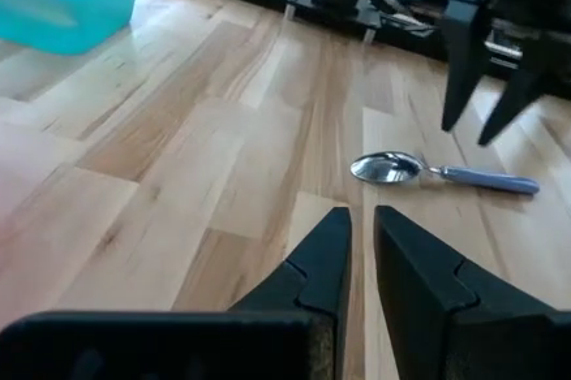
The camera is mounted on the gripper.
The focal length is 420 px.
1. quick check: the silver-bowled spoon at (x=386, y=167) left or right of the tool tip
right
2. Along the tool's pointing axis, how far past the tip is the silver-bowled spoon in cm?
~19.8 cm
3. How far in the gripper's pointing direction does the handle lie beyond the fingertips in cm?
~21.4 cm
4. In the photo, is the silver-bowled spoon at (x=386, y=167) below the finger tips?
no
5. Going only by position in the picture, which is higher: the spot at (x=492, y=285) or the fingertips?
the fingertips
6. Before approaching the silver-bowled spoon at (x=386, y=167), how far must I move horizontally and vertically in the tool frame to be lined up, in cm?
right: 3.3 cm and down: 6.2 cm
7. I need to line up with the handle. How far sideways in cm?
right: 12.5 cm
